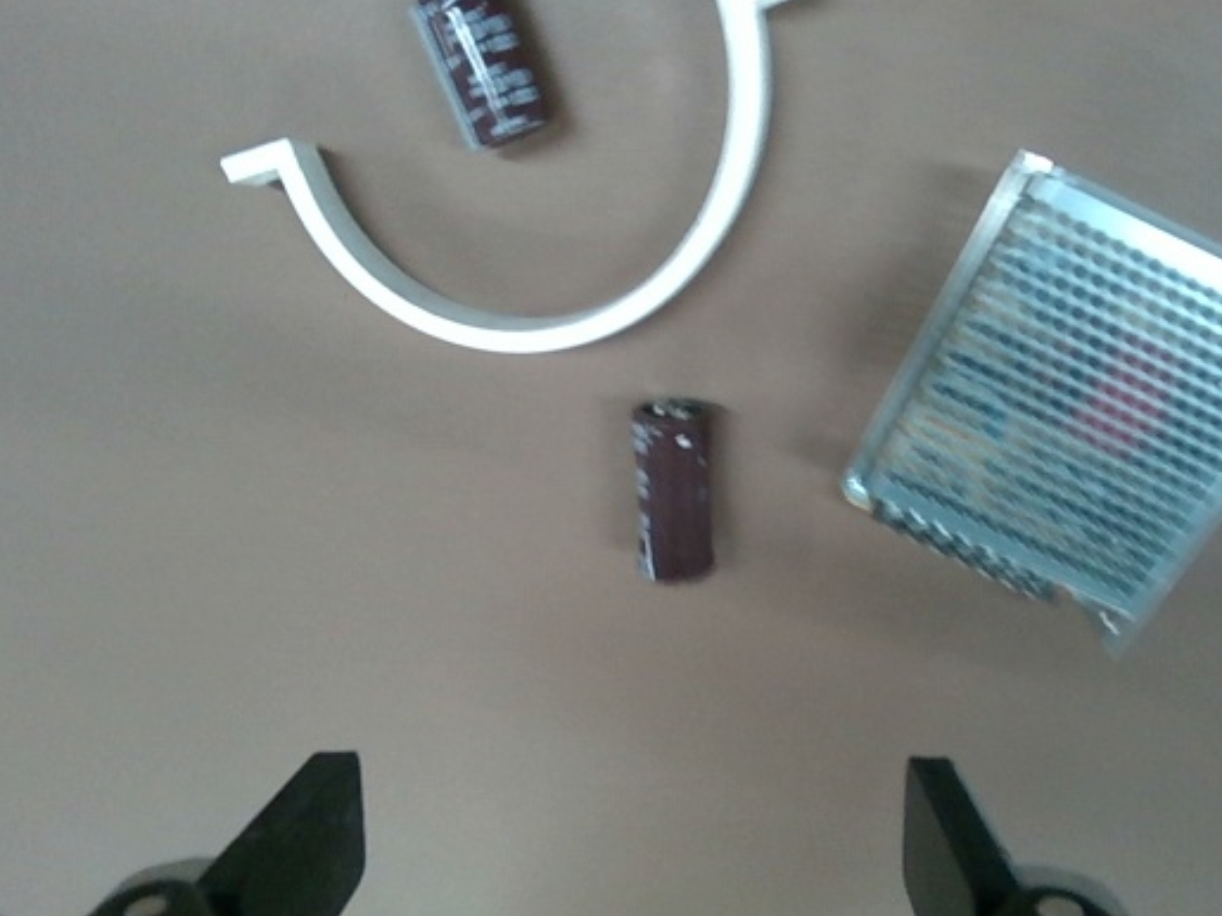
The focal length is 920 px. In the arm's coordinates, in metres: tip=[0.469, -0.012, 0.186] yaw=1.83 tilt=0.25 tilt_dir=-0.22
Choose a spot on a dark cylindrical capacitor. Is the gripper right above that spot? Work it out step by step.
Dark cylindrical capacitor: at (670, 430)
Going straight down, the gripper lands at: (720, 473)
Gap right in the picture ≈ -0.015 m
Gap up in the picture ≈ 0.022 m
Picture right, in the arm's axes = (cos(yaw), sin(yaw)) = (cos(1.83), sin(1.83)) = (-0.256, 0.967)
Picture up, in the arm's axes = (-sin(yaw), cos(yaw)) = (-0.967, -0.256)
Move = gap right * picture right + gap up * picture up = -0.015 * (-0.256, 0.967) + 0.022 * (-0.967, -0.256) = (-0.017, -0.020) m
Goal = tip + move = (0.469, -0.012) + (-0.017, -0.020) = (0.452, -0.032) m
Length of the move = sqrt((-0.017)^2 + (-0.020)^2) = 0.026 m
Lined up (within 0.02 m)? 0.026 >= 0.02, so no
